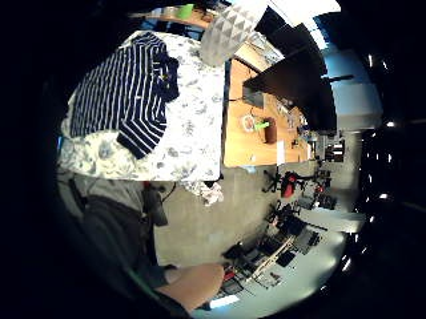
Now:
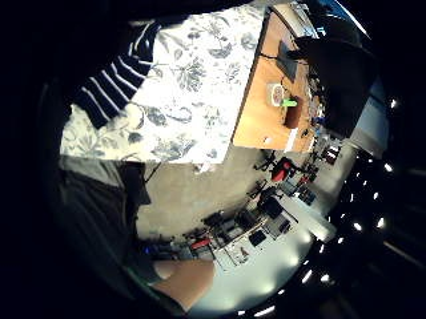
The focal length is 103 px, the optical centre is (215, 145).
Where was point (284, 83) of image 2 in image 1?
[253, 112]
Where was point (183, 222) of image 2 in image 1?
[202, 258]
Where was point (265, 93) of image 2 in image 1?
[239, 125]
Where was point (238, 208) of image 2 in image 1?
[259, 236]
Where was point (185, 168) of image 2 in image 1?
[195, 202]
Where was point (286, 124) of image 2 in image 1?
[268, 141]
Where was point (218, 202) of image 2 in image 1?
[236, 233]
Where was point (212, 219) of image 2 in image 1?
[232, 251]
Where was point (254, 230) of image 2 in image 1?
[281, 252]
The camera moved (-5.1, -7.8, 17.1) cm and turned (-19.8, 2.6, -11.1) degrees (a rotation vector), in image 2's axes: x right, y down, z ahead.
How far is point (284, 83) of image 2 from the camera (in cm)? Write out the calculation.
Same point in image 1: (253, 112)
Lens distortion: too large to triangulate
Depth ≈ 42.4 cm
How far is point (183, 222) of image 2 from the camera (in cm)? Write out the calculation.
Same point in image 1: (202, 258)
Lens distortion: too large to triangulate
Depth ≈ 224.4 cm
